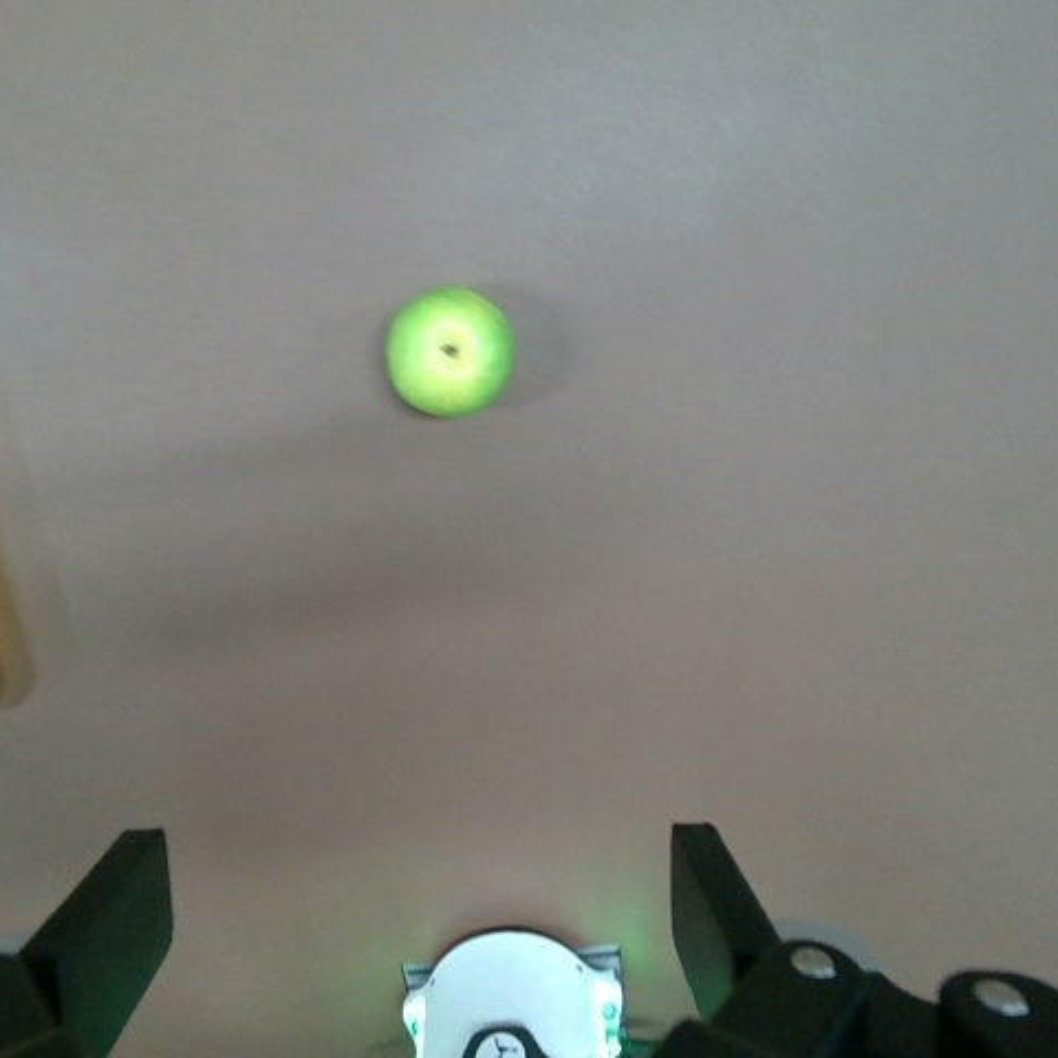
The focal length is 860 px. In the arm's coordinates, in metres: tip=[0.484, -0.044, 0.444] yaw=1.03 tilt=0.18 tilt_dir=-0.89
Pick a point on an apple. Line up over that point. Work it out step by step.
Apple: at (450, 355)
Spot straight below the gripper: (492, 439)
Gap right in the image ≈ -0.023 m
Gap up in the image ≈ 0.063 m
Image right, in the arm's axes = (cos(yaw), sin(yaw)) = (cos(1.03), sin(1.03)) = (0.515, 0.857)
Image up, in the arm's axes = (-sin(yaw), cos(yaw)) = (-0.857, 0.515)
Move = gap right · image right + gap up · image up = -0.023 · (0.515, 0.857) + 0.063 · (-0.857, 0.515) = (-0.066, 0.013) m
Goal = tip + move = (0.484, -0.044) + (-0.066, 0.013) = (0.418, -0.031) m
Length of the move = √((-0.066)² + 0.013²) = 0.067 m
Lined up before the move (within 0.02 m)? 0.067 ≥ 0.02, so no
